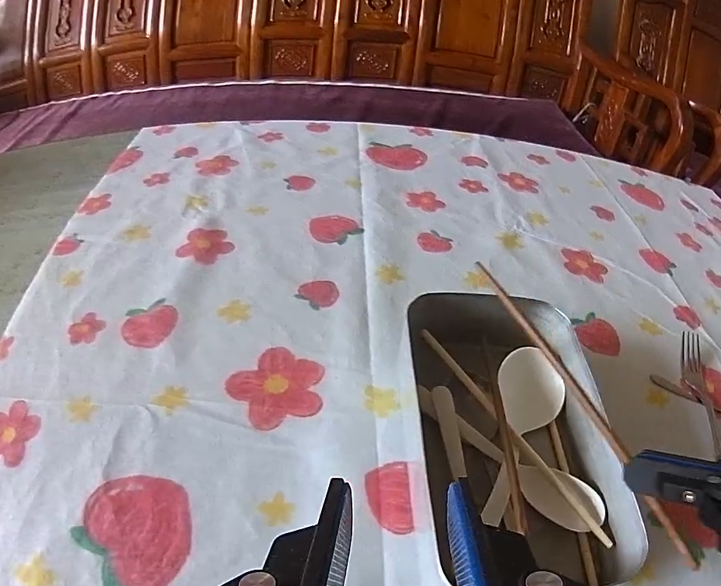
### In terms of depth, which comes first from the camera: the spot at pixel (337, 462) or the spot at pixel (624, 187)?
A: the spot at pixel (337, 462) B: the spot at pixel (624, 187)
A

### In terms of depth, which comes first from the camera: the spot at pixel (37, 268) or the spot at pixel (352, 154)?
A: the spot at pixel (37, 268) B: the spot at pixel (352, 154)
A

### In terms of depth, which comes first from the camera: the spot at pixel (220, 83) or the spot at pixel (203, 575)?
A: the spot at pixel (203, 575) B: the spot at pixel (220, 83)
A

